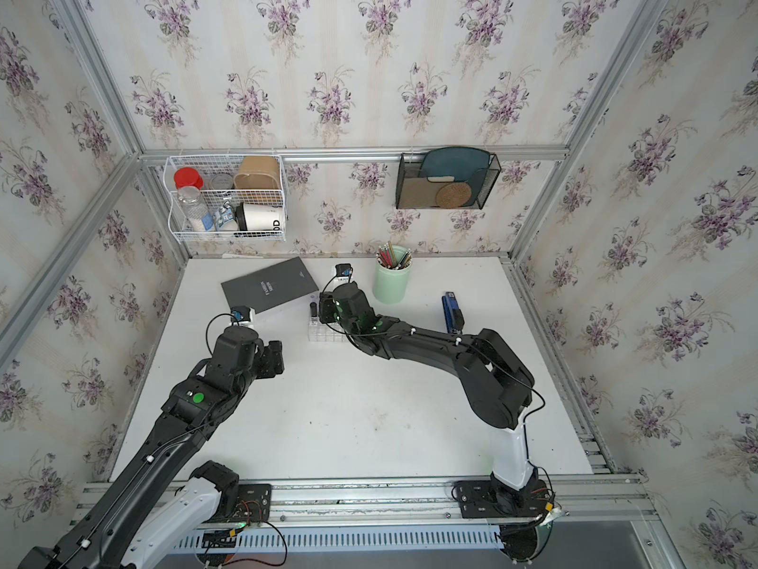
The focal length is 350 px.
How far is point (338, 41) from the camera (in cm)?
79.4
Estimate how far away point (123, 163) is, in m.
0.904
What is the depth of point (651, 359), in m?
0.760
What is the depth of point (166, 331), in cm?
103.5
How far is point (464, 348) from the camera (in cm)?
54.5
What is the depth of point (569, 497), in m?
0.764
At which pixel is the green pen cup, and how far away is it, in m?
(394, 266), 0.981 m
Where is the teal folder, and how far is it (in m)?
(460, 164), 0.944 m
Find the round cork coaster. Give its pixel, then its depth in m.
(449, 196), 0.994 m
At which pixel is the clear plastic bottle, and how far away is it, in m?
(194, 211), 0.929 m
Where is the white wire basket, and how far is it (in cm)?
(235, 196), 94.5 cm
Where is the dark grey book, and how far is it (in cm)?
(232, 289), 109.6 cm
